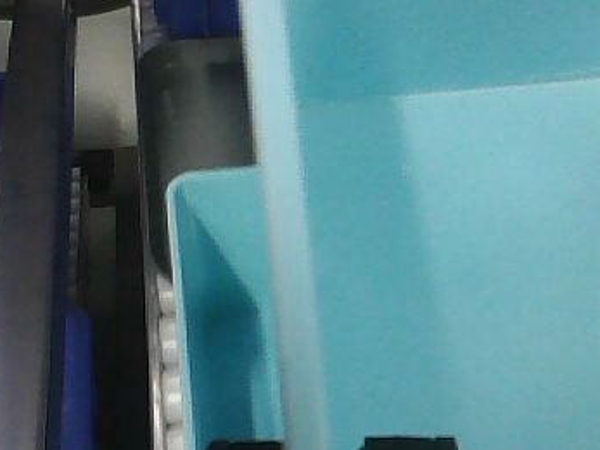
- Which one is deeper in the image, the surface at x=593, y=218 or the surface at x=57, y=137? Tell me briefly.
- That would be the surface at x=57, y=137.
- Could you figure out which of the surface at x=573, y=218 and the surface at x=261, y=2 is farther away? Tell me briefly.
- Farther: the surface at x=573, y=218
- Which has the larger distance to the camera, the surface at x=305, y=348 or the surface at x=550, y=317? Tell me briefly.
- The surface at x=550, y=317 is the farther one.
- Give the depth of the surface at x=497, y=352 relative to the camera. Answer in metres. Tell me briefly.
- Its depth is about 0.20 meters.
